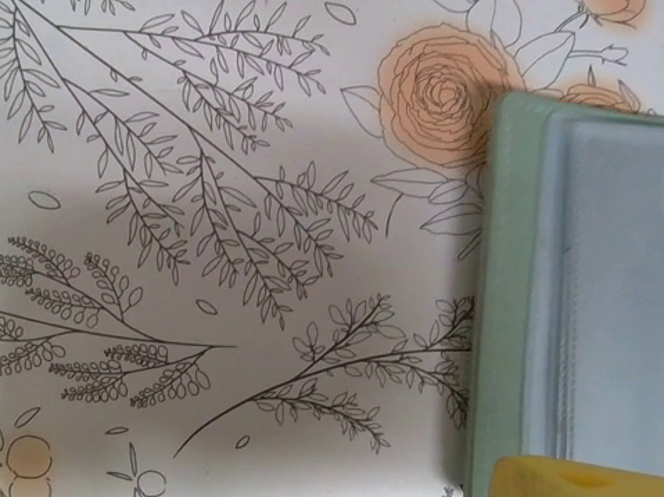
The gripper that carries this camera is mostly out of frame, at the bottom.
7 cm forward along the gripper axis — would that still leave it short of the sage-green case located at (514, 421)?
No
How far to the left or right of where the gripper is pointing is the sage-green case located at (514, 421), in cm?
Right 6.2 cm
